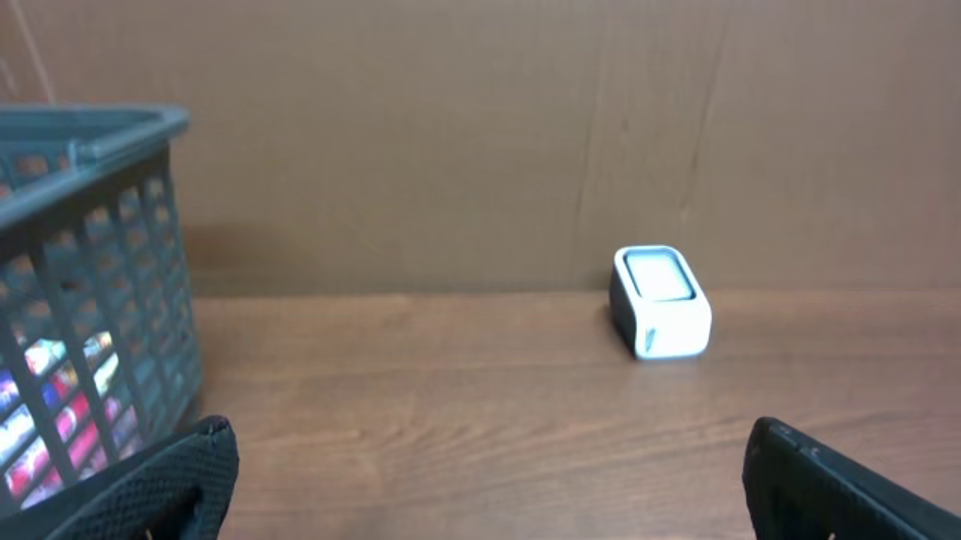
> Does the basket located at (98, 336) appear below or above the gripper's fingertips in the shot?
above
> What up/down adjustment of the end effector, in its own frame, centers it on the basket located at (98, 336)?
9.7cm down
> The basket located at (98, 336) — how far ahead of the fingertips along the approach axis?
18.1cm
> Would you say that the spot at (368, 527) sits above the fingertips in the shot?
no
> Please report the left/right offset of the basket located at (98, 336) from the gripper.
23.9cm left
